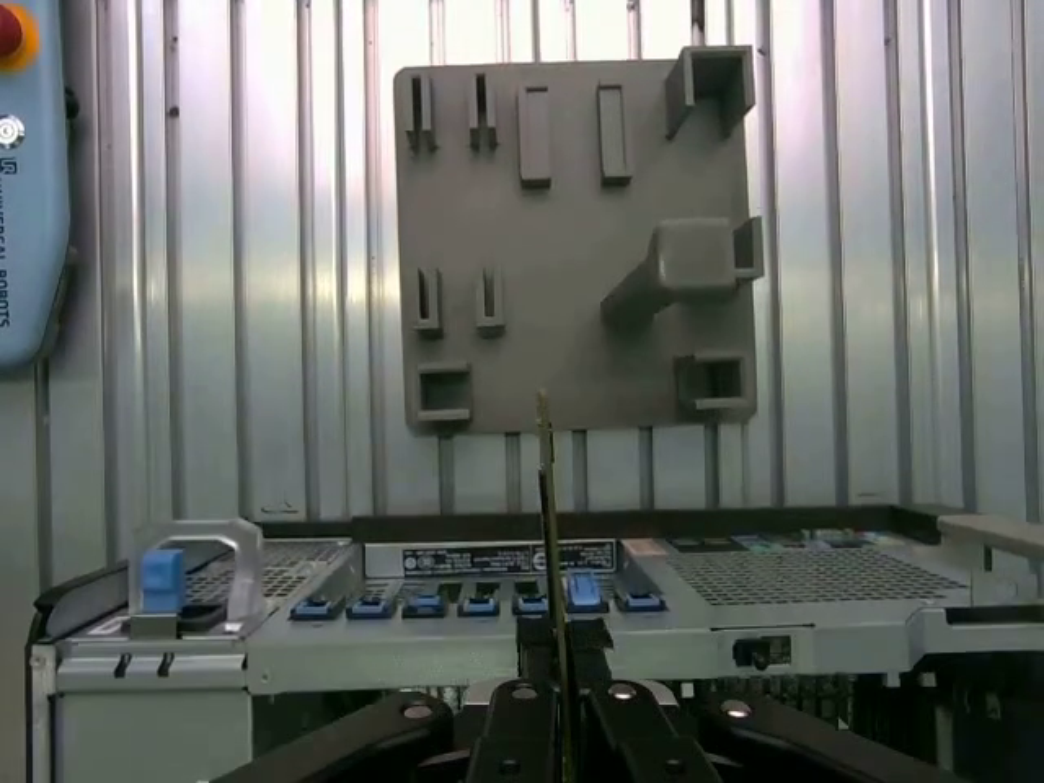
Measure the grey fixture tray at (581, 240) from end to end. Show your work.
Real span ≈ 21.4 cm
Opposite edges: (572, 65), (588, 428)
Span in pixels = √((588 − 572)² + (428 − 65)²) = 363 px
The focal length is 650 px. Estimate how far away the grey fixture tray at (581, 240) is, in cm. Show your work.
Distance = focal length × real span ÷ span in pixels = 650 × 21.4 ÷ 363 = 38.3 cm
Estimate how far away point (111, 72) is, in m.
0.387
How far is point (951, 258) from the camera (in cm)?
39.0
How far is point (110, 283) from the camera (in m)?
0.381
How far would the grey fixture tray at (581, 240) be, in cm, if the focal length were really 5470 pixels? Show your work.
Distance = focal length × real span ÷ span in pixels = 5470 × 21.4 ÷ 363 = 322.5 cm
